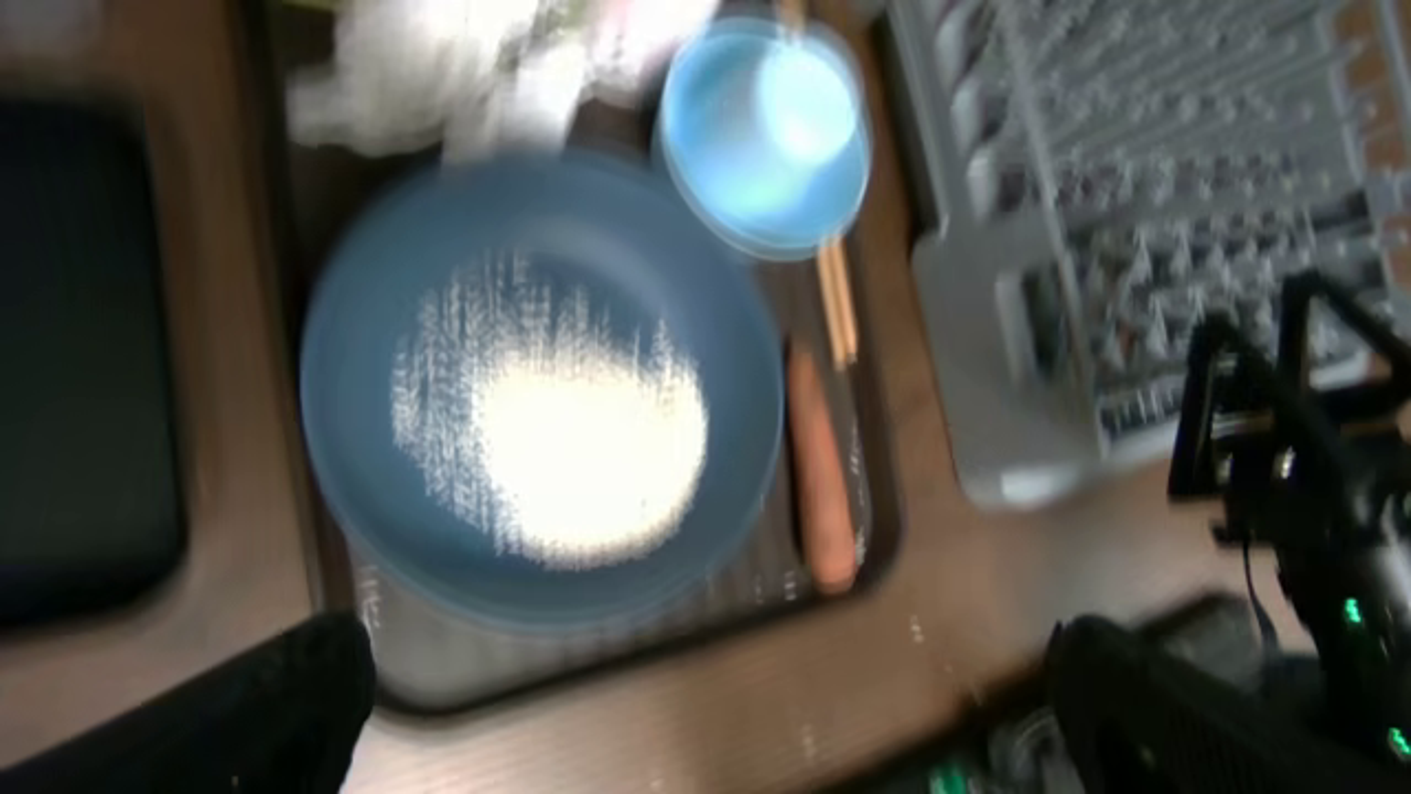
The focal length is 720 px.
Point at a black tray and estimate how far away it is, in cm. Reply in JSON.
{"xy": [453, 664], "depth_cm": 30.8}
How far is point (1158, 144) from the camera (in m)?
0.566
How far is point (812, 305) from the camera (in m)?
0.414
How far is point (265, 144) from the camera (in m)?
0.299
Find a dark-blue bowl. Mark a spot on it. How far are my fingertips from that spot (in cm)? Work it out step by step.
Where the fingertips would meet: pixel (703, 652), depth ~ 9.5 cm
Dark-blue bowl: pixel (576, 206), depth ~ 32.9 cm
Ahead = object depth - fingertip depth = 32.9 - 9.5 = 23.4 cm
Right of the fingertips ~ -6.1 cm
Down from the fingertips ~ -12.2 cm
Distance = sqrt(ahead**2 + right**2 + down**2) = sqrt(23.4**2 + (-6.1)**2 + (-12.2)**2) = 27.1 cm
